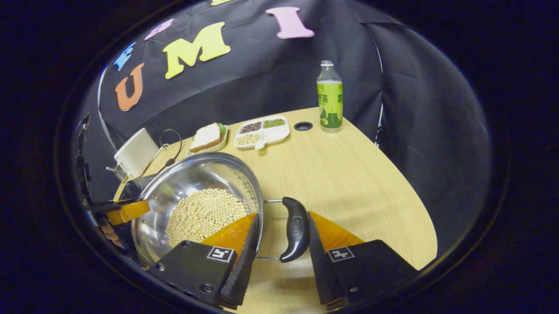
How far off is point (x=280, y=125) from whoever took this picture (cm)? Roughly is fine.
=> ~40 cm.
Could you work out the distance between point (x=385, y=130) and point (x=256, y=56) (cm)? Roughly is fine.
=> ~80 cm.
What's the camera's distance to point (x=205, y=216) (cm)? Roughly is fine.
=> ~19 cm.
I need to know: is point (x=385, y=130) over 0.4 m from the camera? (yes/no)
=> Yes.
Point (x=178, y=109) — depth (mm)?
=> ~531 mm.
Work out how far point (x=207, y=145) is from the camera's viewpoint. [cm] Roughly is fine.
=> ~38 cm.
